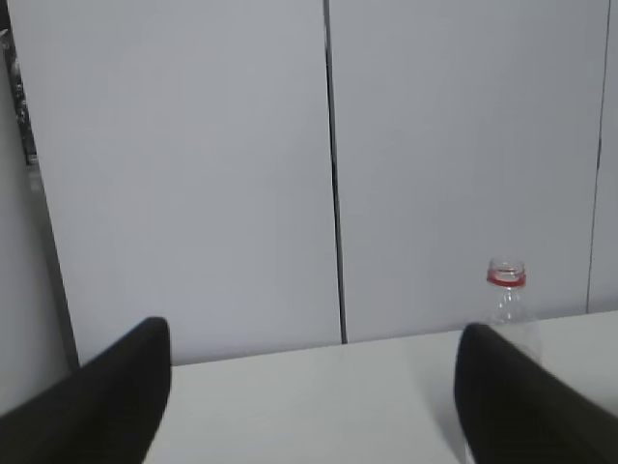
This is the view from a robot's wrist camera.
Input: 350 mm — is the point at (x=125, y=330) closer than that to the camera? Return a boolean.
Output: false
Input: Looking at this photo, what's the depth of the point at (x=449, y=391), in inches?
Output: 23.7 in
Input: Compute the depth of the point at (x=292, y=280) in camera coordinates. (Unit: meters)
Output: 0.695 m
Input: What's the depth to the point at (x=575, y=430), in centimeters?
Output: 7.5 cm
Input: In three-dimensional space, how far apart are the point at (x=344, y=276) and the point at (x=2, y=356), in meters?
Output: 0.447 m
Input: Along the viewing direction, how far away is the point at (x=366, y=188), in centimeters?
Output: 66.9 cm
